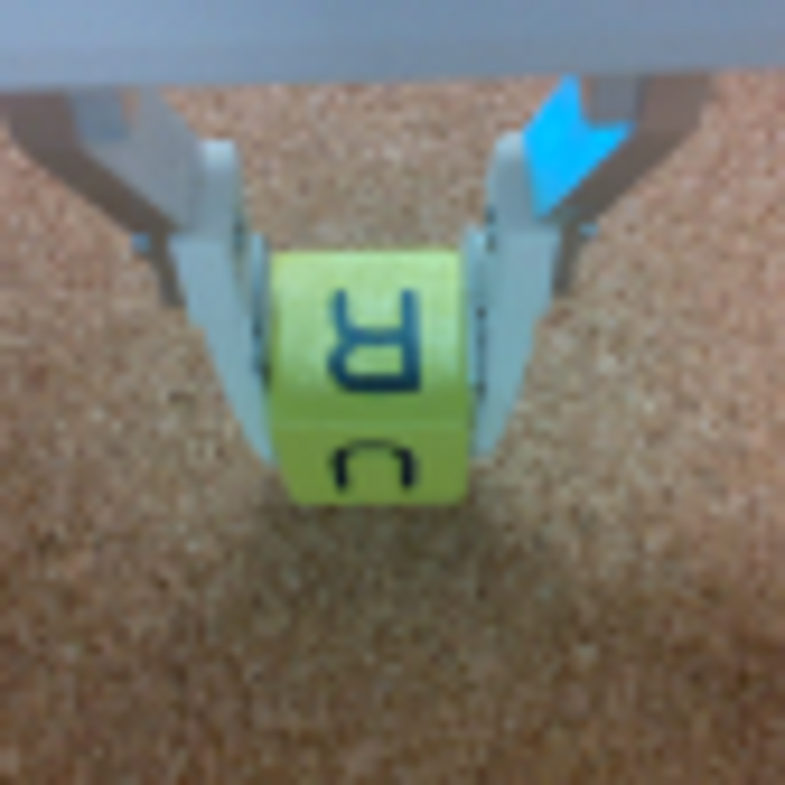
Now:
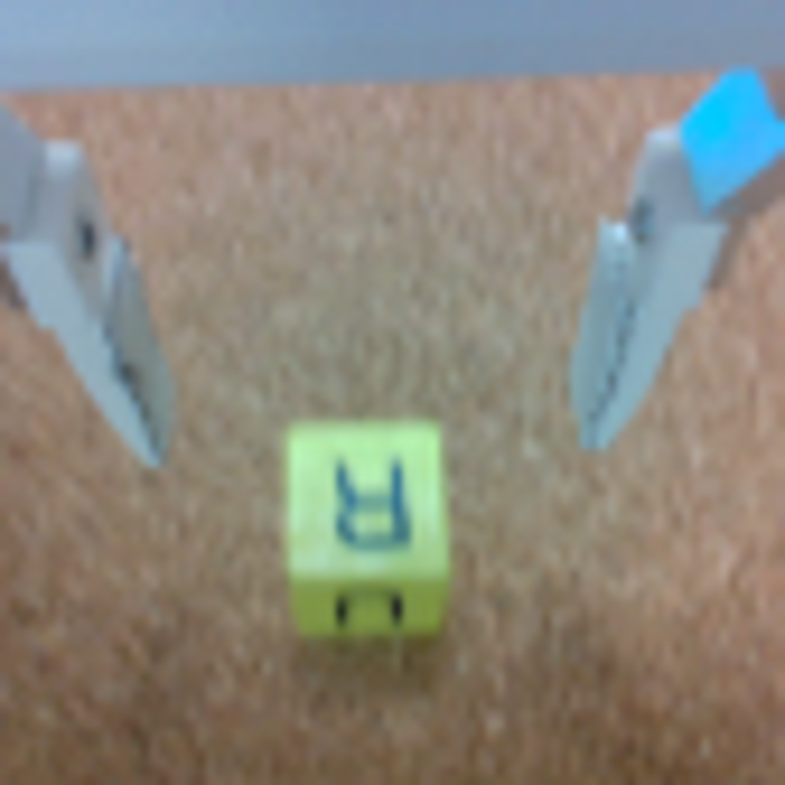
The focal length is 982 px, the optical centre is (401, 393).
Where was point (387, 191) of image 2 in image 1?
[437, 98]
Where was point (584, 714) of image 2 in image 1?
[687, 657]
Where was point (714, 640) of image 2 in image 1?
out of view
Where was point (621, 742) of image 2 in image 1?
[733, 688]
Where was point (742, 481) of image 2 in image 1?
out of view
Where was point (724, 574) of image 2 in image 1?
out of view
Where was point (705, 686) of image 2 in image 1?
out of view
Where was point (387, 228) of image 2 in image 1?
[438, 137]
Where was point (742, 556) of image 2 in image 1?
out of view
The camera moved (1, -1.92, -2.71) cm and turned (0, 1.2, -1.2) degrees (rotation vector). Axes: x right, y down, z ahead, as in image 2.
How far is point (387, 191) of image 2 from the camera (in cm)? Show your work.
In image 1: (437, 98)
Lens distortion: small
Without the rotation = (437, 98) rotated by (0, -1.2, 1.2) degrees = (423, 99)
Disparity in y = 99 - 191 = -92 px
Pixels from centre = 99 - 393 = -294 px
Depth = (focal length * move down - pixels from centre * move ahead) / disparity = (982 * (-1.92) - (-294) * (-2.71)) / (-92) = (-1885.44 - 796.74) / (-92) = -2682.18 / (-92) = 29.2 cm
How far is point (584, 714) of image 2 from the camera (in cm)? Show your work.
In image 1: (687, 657)
Lens distortion: small
Without the rotation = (687, 657) rotated by (0, -1.2, 1.2) degrees = (659, 661)
Disparity in x = 659 - 584 = 75 px
Pixels from centre = 659 - 401 = 258 px
Depth = (focal length * move right - pixels from centre * move ahead) / disparity = (982 * 1 - 258 * (-2.71)) / 75 = (982 - (-699.18)) / 75 = 1681.18 / 75 = 22.4 cm
